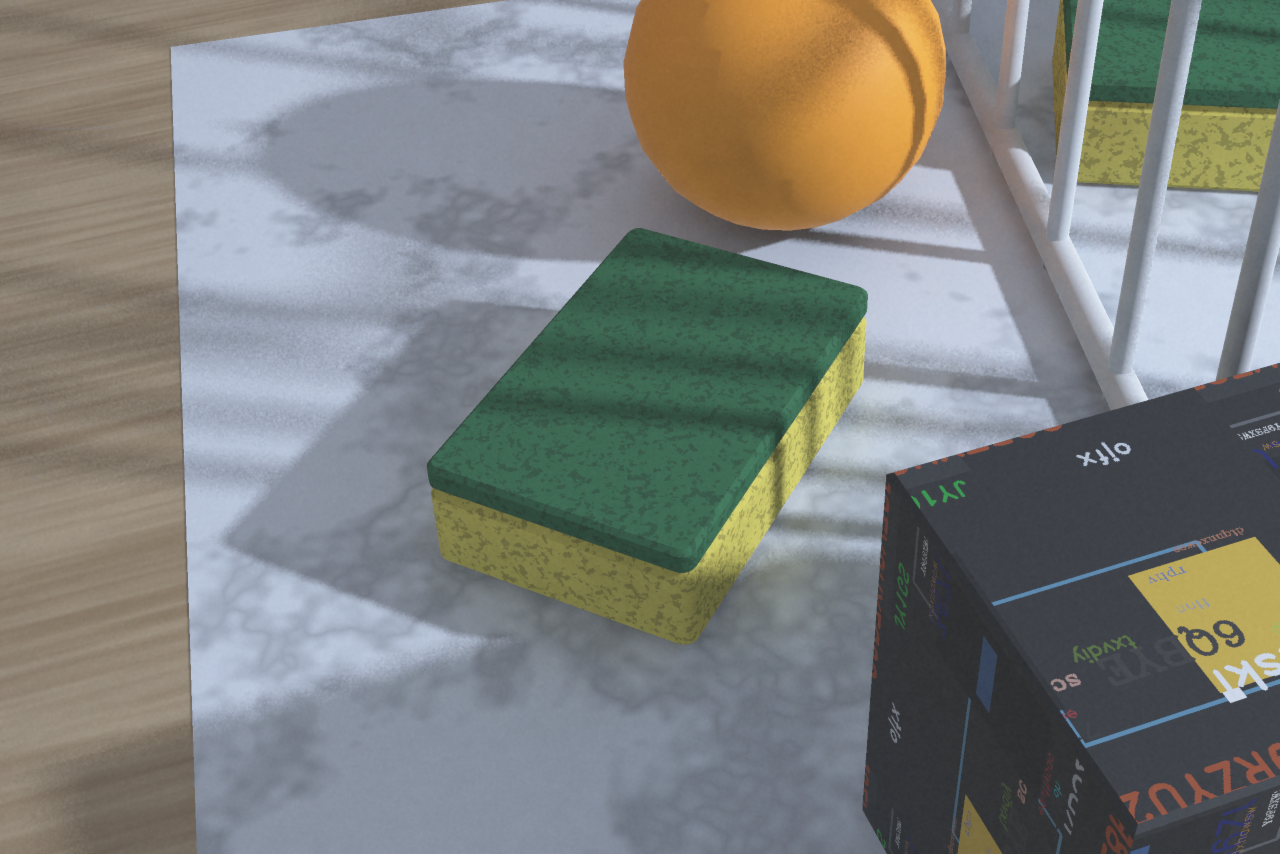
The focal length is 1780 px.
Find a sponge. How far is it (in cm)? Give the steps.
Pixel: (651, 432)
Opposite edges: (530, 344), (782, 506)
Apparent size = √((782 - 530)² + (506 - 344)²) = 300 px
Actual size ≈ 6.1 cm
Distance = focal length · actual size / apparent size = 1780 · 6.1 / 300 = 36.2 cm
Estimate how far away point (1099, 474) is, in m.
0.249
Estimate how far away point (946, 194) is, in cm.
44.2
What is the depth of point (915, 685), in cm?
26.3
